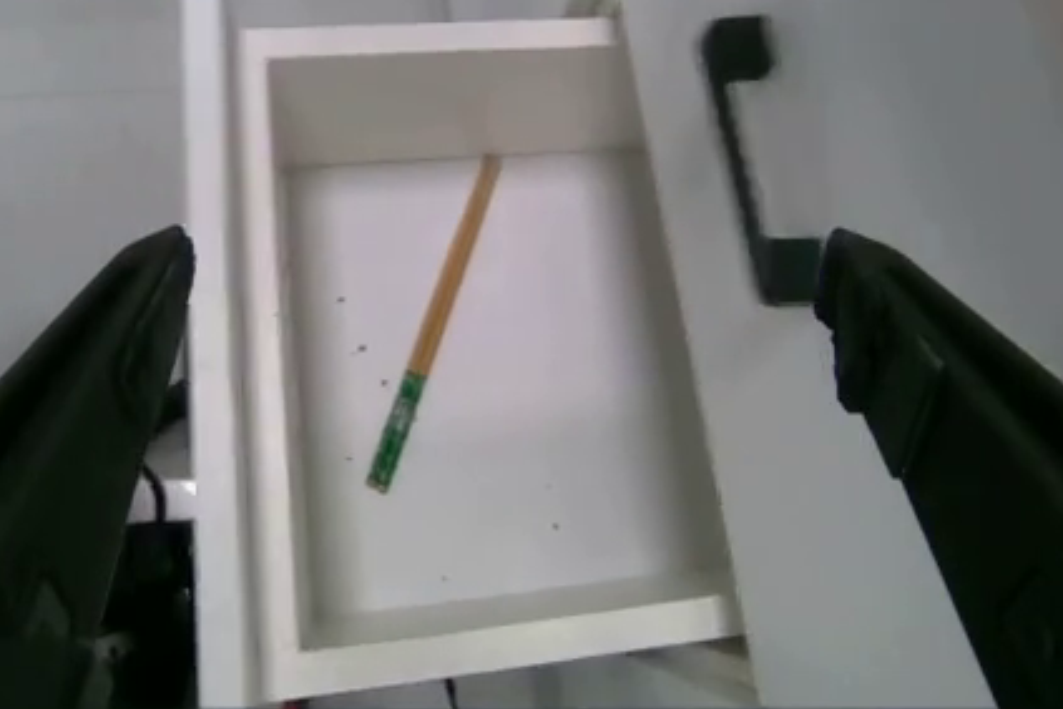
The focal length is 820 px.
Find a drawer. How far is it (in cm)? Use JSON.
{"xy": [539, 554], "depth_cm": 48.2}
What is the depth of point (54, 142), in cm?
88.6
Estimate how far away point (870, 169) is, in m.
0.24
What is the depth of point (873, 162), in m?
0.24
